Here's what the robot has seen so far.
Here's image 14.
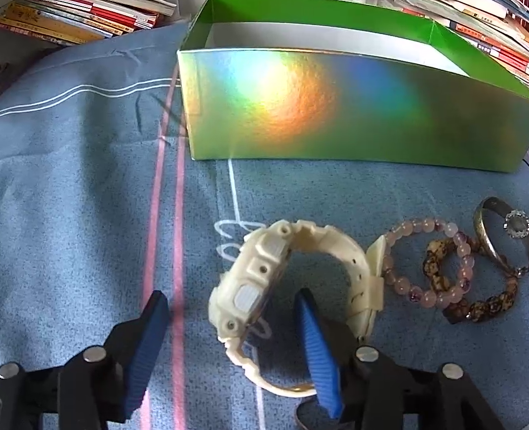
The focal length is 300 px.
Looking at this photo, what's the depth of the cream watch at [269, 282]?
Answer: 9.6 cm
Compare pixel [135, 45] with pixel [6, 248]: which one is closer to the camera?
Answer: pixel [6, 248]
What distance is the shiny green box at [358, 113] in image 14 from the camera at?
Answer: 16.4 cm
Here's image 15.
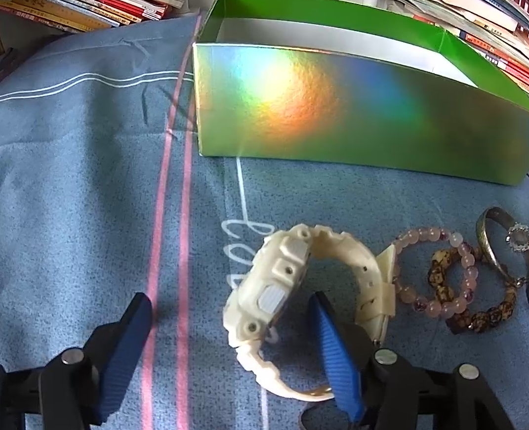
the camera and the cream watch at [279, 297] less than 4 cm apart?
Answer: no
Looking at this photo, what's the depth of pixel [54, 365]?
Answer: 5.9 cm
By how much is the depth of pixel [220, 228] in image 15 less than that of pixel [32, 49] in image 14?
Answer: 21.7 cm
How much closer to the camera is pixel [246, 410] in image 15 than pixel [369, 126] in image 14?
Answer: 7.2 cm
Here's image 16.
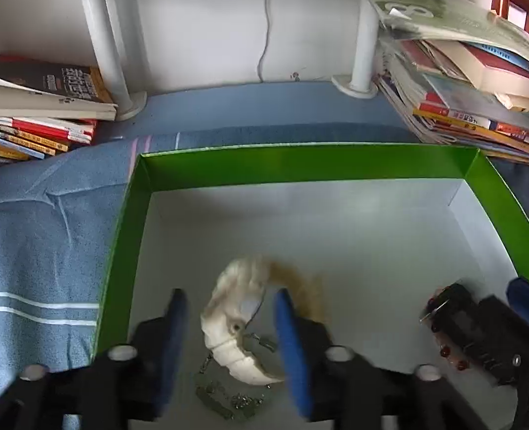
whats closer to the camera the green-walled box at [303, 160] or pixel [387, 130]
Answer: the green-walled box at [303, 160]
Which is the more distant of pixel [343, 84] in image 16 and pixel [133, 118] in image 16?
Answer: pixel [343, 84] in image 16
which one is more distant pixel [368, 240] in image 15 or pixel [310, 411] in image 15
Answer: pixel [368, 240] in image 15
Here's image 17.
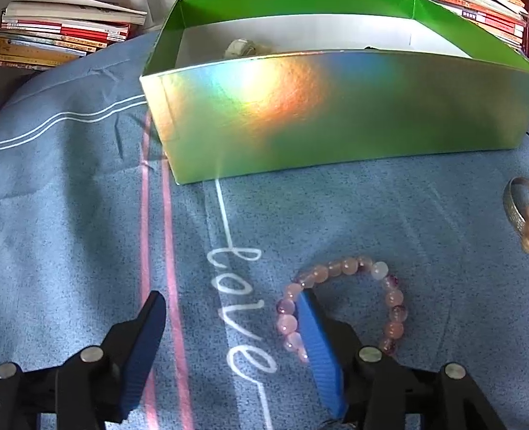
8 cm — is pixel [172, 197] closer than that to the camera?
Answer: no
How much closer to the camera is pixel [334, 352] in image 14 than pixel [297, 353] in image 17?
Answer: 3.7 cm
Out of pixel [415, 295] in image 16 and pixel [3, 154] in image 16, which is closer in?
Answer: pixel [415, 295] in image 16
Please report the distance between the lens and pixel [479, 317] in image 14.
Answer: 12.0 cm
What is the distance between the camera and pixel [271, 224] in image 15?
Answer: 15.5 cm
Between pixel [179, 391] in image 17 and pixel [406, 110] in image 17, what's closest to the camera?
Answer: pixel [179, 391] in image 17
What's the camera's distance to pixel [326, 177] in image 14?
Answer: 18.3 cm
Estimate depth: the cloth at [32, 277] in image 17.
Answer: 14.0 cm
